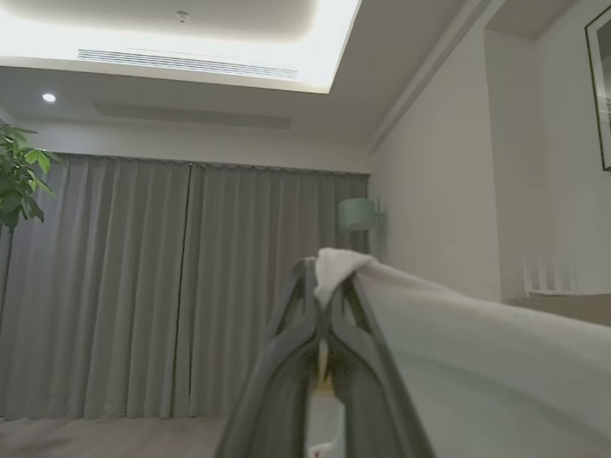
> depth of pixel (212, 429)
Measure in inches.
109.4 in
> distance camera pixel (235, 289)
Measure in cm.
343.5 cm
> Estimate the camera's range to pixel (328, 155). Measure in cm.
372.0 cm
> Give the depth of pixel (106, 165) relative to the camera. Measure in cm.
348.6 cm
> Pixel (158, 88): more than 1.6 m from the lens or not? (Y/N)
Y
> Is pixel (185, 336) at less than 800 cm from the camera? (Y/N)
Y
